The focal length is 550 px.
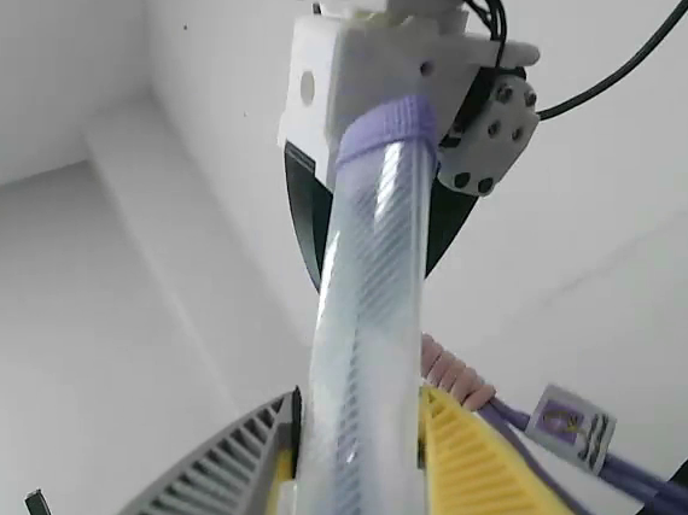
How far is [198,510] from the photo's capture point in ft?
0.348

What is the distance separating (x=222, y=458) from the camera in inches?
4.69

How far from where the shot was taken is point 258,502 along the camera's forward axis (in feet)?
0.373

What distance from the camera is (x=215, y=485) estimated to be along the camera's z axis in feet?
0.370

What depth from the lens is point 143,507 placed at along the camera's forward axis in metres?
0.105

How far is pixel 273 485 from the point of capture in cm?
12.2

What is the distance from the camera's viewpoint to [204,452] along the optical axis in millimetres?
121

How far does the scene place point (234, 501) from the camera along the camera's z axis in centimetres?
11.0

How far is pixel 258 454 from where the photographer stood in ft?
0.408
